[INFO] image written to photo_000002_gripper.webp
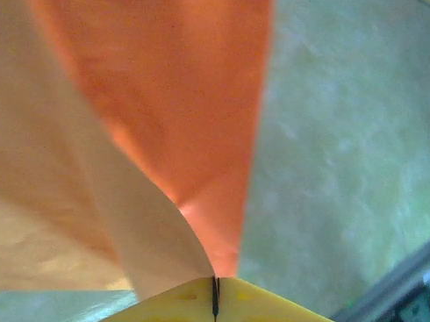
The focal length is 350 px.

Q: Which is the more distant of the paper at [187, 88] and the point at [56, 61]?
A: the paper at [187, 88]
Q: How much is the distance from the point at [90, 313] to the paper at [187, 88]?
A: about 196 mm
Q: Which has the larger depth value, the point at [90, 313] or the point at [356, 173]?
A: the point at [356, 173]
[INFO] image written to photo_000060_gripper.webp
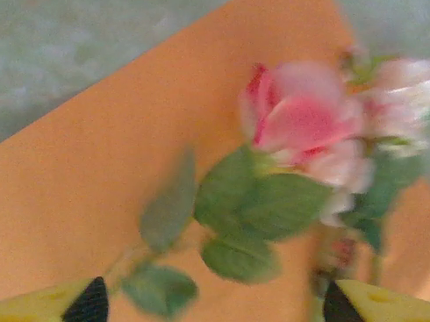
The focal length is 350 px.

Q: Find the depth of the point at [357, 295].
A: about 83 mm
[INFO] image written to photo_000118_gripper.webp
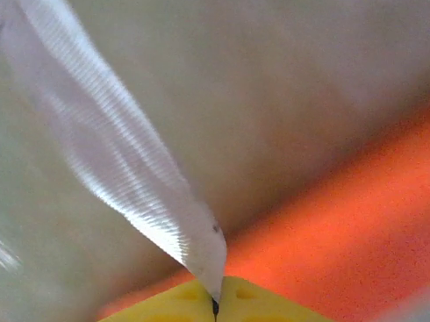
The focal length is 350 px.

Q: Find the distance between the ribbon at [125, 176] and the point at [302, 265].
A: about 133 mm
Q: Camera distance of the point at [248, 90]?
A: about 176 mm
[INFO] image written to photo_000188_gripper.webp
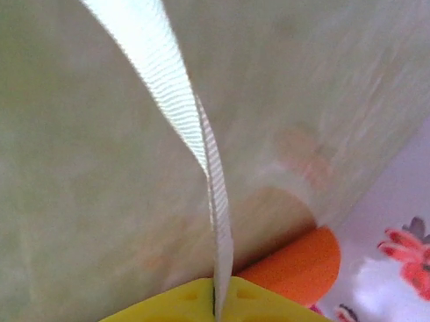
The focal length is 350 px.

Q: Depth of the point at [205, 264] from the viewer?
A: about 242 mm
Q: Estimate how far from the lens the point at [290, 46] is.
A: about 132 mm
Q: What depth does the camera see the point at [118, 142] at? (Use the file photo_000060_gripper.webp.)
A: about 218 mm
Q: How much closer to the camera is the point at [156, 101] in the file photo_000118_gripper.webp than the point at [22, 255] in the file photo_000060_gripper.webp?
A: 33 mm
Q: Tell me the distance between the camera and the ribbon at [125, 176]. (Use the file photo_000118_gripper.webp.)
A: about 169 mm
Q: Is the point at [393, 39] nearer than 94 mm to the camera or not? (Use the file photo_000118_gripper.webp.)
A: no
